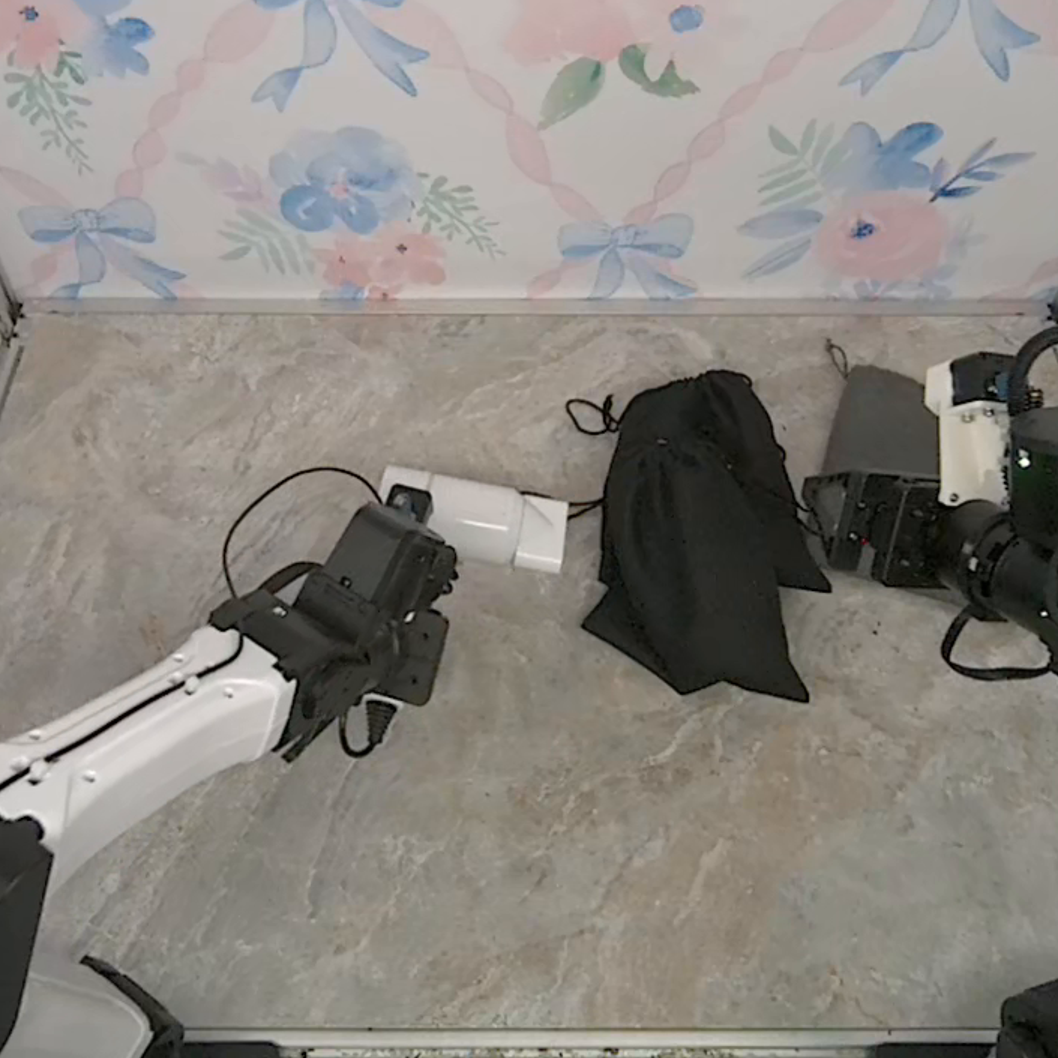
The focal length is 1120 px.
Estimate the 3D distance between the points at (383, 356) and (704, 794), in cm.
54.7
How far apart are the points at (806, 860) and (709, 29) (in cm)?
71.2
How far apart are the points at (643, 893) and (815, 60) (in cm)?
74.0
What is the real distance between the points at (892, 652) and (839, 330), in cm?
38.7
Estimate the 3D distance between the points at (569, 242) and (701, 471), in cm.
36.8
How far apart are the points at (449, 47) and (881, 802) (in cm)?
74.5
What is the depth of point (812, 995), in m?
0.804
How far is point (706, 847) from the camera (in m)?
0.869
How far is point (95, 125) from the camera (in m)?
1.081
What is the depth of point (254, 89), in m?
1.058
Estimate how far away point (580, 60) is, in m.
1.040
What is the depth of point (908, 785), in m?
0.903
